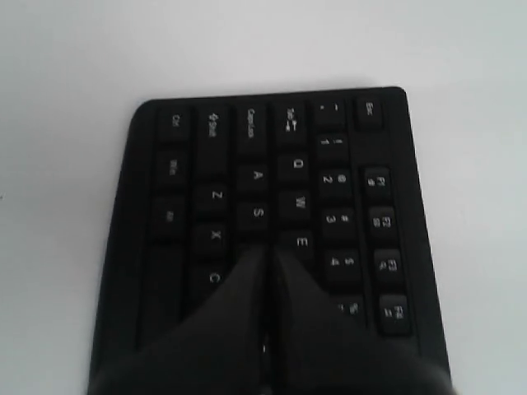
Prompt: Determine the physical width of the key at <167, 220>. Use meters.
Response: roughly 0.015 meters

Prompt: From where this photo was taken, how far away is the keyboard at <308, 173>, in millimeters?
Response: The depth is 186 millimeters.

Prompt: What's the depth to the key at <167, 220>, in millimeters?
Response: 182 millimeters.

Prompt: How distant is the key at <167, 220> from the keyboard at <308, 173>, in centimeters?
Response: My estimate is 6.7 centimeters.

